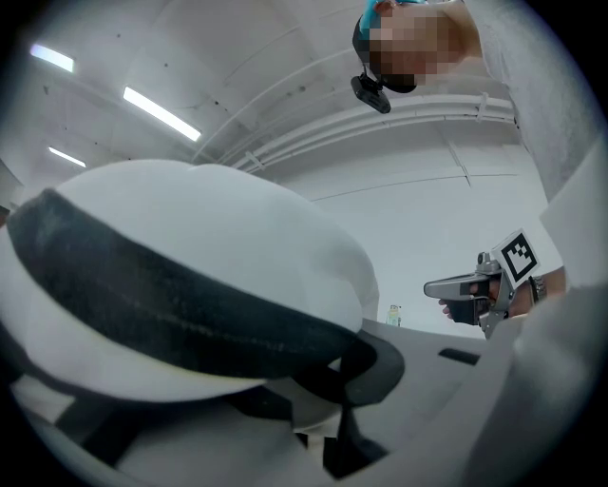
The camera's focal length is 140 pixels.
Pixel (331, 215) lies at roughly 1.63 m from the camera.
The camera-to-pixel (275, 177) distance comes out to 2.28 m.
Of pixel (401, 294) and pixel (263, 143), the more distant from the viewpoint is pixel (263, 143).
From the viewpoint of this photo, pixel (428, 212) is 1.12 m away.
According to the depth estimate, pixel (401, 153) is 1.37 m from the camera.
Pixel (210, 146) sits 2.25 m from the camera.
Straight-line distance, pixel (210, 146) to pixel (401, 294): 3.80 m.
